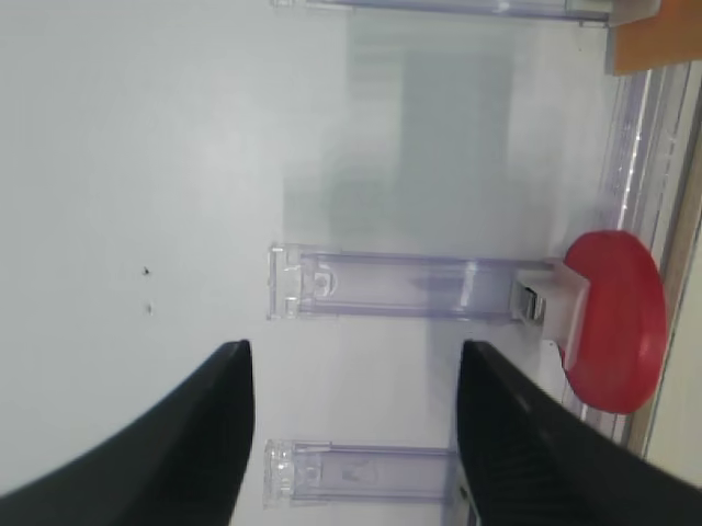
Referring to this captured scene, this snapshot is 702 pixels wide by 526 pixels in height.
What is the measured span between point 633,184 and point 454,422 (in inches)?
6.17

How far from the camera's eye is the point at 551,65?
0.254m

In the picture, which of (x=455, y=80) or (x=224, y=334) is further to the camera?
(x=224, y=334)

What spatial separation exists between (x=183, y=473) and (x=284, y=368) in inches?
8.51

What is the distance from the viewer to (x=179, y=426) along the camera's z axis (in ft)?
0.268

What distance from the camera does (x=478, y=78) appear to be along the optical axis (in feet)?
0.835

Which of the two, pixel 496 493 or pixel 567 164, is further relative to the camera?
pixel 567 164

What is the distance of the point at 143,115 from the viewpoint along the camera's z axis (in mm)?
254

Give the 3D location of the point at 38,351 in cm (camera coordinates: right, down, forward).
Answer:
(-16.3, 5.9, 28.2)

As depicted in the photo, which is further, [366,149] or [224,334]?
[224,334]

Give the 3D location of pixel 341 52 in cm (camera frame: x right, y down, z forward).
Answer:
(-0.5, -8.7, 25.0)

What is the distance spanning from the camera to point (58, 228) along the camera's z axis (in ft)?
0.874

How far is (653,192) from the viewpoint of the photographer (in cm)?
27.0

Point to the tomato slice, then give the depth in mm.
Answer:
[614, 322], 219 mm

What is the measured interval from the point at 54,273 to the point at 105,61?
10.8 centimetres

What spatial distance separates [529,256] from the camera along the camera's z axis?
27.8 centimetres

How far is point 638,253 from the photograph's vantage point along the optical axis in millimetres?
212

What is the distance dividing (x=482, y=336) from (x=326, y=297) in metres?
0.087
